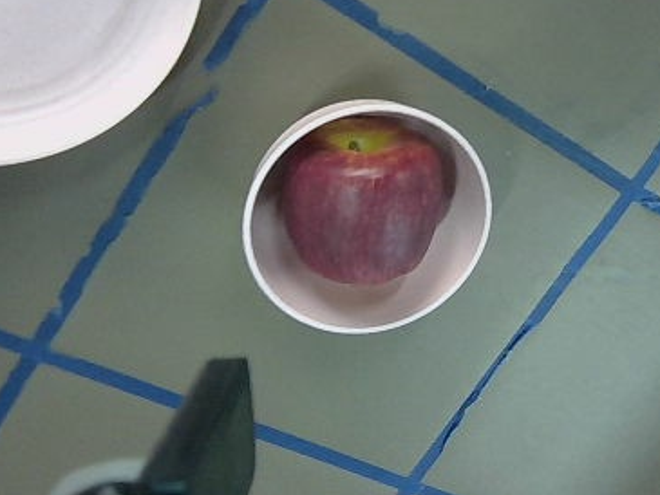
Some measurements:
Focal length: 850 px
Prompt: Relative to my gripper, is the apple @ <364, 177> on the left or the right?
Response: Left

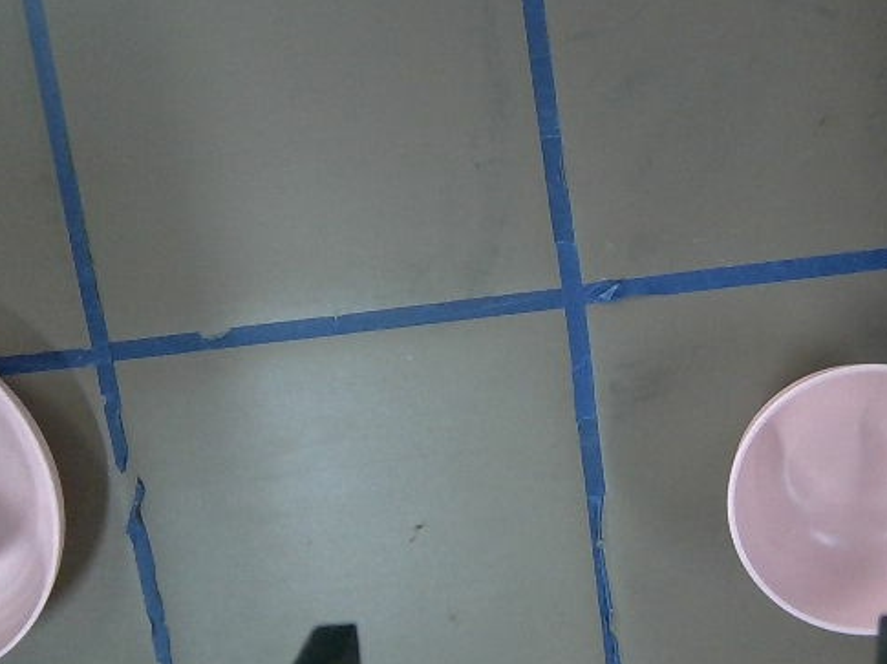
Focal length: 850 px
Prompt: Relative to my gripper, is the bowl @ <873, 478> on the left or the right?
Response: Right

